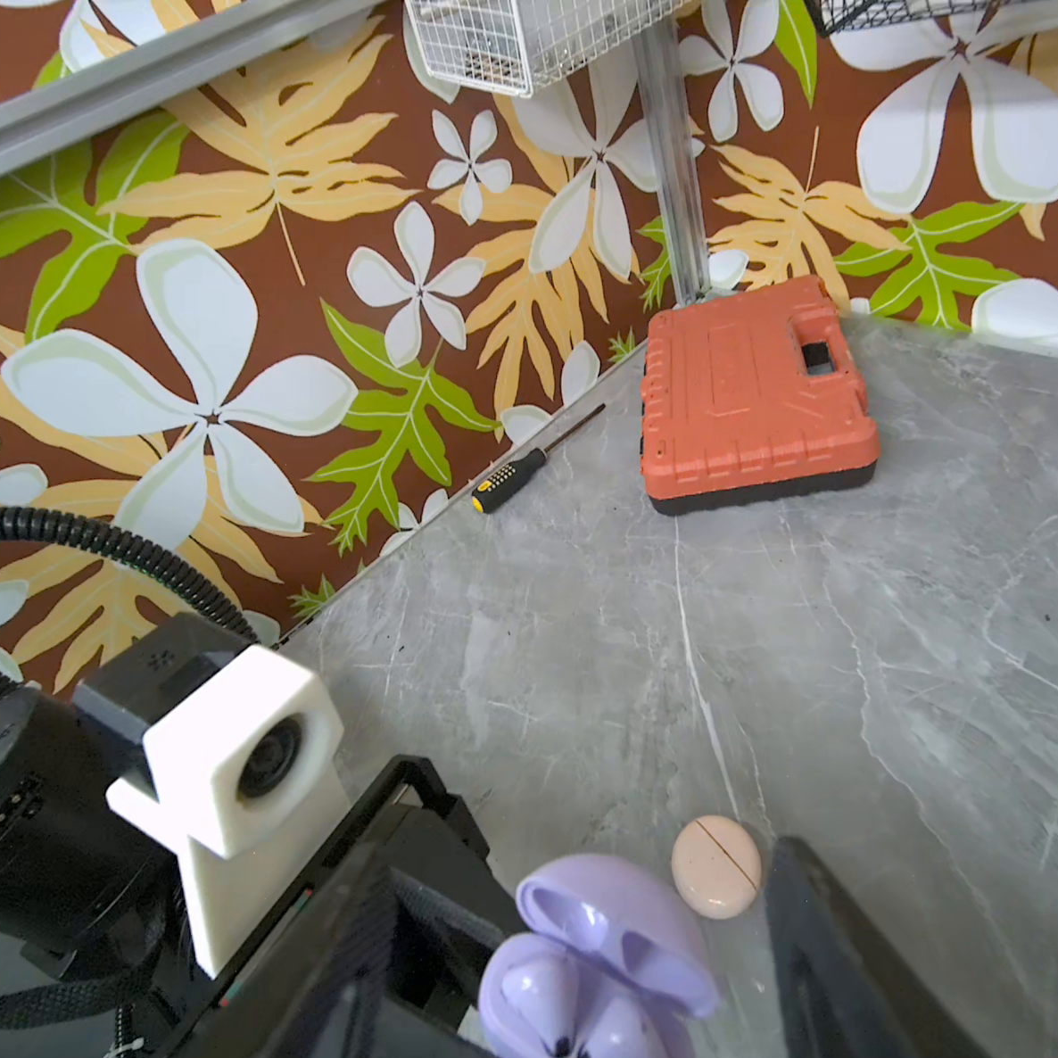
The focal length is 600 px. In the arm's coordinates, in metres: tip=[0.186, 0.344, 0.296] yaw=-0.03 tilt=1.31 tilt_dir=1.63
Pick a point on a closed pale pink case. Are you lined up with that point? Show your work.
Closed pale pink case: at (717, 865)
Spot straight below the gripper: (647, 973)
Error right in the picture ≈ 0.000 m
Error up in the picture ≈ 0.096 m
Picture right, in the arm's axes = (cos(yaw), sin(yaw)) = (cos(-0.03), sin(-0.03)) = (1.000, -0.030)
Picture up, in the arm's axes = (-sin(yaw), cos(yaw)) = (0.030, 1.000)
Move = error right * picture right + error up * picture up = 0.000 * (1.000, -0.030) + 0.096 * (0.030, 1.000) = (0.003, 0.096) m
Goal = tip + move = (0.186, 0.344) + (0.003, 0.096) = (0.189, 0.440) m
Length of the move = sqrt(0.003^2 + 0.096^2) = 0.096 m
Lined up (within 0.02 m)? 0.096 >= 0.02, so no
